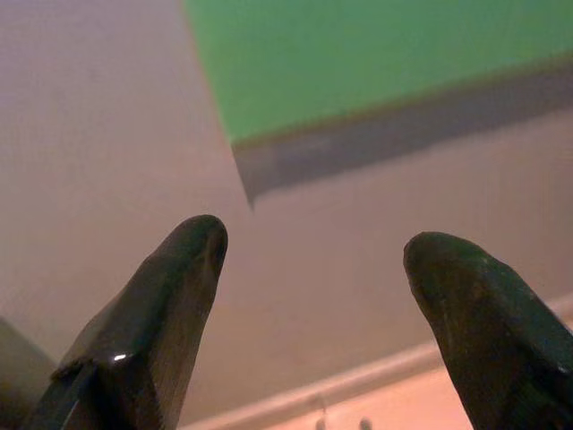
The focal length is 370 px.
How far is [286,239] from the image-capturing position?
1.252ft

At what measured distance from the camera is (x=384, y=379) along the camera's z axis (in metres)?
0.74

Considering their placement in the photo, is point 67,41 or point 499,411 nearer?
point 499,411

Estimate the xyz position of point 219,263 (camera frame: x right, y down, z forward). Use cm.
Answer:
(-1.9, 1.3, 9.9)

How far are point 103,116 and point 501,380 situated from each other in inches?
10.95

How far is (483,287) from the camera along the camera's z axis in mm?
68

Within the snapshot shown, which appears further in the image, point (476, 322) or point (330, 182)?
point (330, 182)

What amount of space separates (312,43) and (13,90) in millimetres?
196

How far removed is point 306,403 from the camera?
71.4 centimetres

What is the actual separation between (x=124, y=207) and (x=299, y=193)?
0.507 feet

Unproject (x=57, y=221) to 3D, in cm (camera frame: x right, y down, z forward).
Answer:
(-19.5, 0.6, 30.6)

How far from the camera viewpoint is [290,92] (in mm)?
256

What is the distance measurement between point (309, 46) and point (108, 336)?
0.23 m

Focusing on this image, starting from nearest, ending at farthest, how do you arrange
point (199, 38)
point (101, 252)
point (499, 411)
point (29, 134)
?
point (499, 411) → point (199, 38) → point (29, 134) → point (101, 252)

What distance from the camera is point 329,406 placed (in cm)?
71.9

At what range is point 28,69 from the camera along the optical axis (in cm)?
22.9

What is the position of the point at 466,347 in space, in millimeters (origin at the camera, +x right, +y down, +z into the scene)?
(36, 27, 73)

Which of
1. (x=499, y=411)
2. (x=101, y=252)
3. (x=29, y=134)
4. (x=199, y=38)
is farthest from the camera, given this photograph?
(x=101, y=252)

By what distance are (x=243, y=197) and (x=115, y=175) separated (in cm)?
10.7

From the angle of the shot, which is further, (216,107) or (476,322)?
(216,107)

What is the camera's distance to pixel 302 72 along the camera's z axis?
0.25m

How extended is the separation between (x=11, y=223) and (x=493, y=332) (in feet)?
1.15

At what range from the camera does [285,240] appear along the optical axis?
1.253ft
